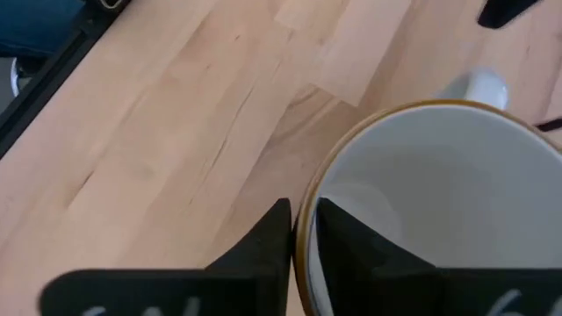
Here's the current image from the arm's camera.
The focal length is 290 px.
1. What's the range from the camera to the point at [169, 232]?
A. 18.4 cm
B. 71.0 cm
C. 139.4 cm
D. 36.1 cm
A. 18.4 cm
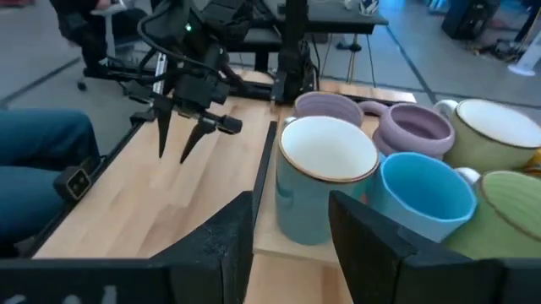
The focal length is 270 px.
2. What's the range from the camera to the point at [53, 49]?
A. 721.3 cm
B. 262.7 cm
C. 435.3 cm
B. 262.7 cm
